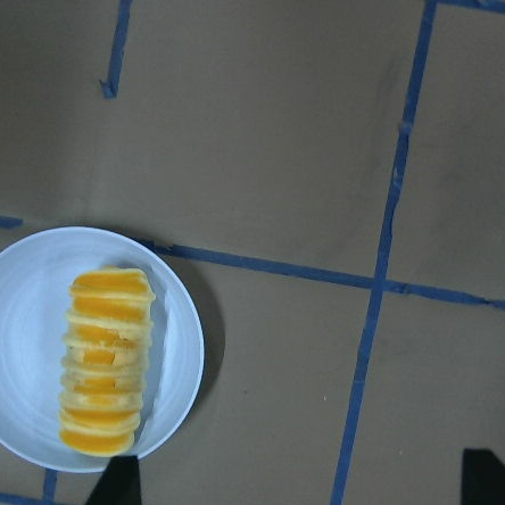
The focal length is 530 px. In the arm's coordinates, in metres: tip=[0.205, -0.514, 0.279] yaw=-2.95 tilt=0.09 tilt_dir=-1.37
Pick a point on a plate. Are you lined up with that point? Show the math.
Plate: at (11, 321)
Going straight down, the gripper lands at: (276, 340)
Error right in the image ≈ -0.220 m
Error up in the image ≈ 0.021 m
Image right, in the arm's axes = (cos(yaw), sin(yaw)) = (cos(-2.95), sin(-2.95)) = (-0.982, -0.190)
Image up, in the arm's axes = (-sin(yaw), cos(yaw)) = (0.190, -0.982)
Move = error right × image right + error up × image up = -0.220 × (-0.982, -0.190) + 0.021 × (0.190, -0.982) = (0.220, 0.021) m
New position = tip + move = (0.205, -0.514) + (0.220, 0.021) = (0.425, -0.493) m
Distance to move = √(0.220² + 0.021²) = 0.221 m
Lined up (within 0.02 m)? 0.221 ≥ 0.02, so no
